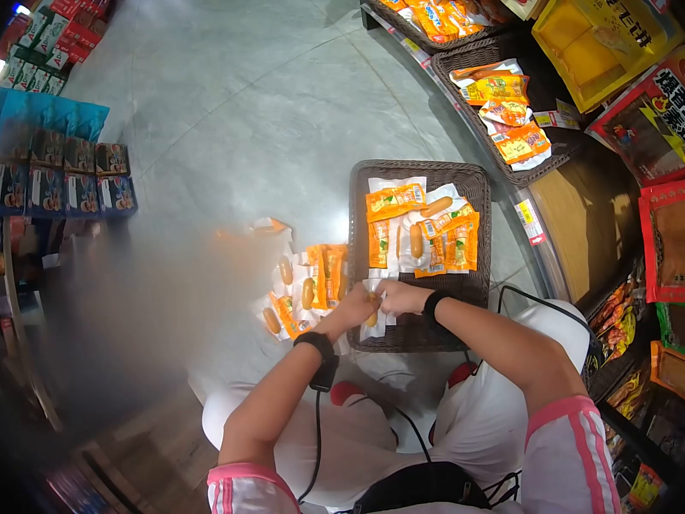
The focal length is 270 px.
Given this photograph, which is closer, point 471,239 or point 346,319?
point 346,319

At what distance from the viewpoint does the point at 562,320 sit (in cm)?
24.8

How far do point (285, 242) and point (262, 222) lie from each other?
7.9cm

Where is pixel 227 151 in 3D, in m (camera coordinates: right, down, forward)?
(-0.310, -0.278, 0.617)

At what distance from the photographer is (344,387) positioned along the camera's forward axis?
2.027ft

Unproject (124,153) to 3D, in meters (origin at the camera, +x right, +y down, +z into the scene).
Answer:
(-0.775, -0.352, 0.637)

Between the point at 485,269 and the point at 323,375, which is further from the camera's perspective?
the point at 485,269

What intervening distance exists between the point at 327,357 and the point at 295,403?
90 millimetres

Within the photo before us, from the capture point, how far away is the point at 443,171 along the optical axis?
494 millimetres

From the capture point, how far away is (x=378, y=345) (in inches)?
20.97

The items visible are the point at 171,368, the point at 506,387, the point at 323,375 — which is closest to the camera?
the point at 506,387

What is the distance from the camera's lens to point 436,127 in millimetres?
545

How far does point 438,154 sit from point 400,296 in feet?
1.15

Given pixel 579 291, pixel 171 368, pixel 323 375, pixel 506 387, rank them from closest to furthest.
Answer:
pixel 506 387 → pixel 323 375 → pixel 579 291 → pixel 171 368

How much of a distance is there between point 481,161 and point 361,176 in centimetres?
29.9

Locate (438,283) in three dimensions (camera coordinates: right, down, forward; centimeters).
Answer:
(21.6, 6.2, 56.8)

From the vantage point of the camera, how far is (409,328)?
1.827ft

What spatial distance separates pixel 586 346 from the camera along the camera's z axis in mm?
243

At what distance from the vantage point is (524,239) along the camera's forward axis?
0.53 metres

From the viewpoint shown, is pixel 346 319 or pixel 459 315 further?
pixel 346 319

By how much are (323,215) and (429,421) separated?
63.3 cm

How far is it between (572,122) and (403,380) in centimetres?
74.8

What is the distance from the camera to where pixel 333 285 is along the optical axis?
0.53 m
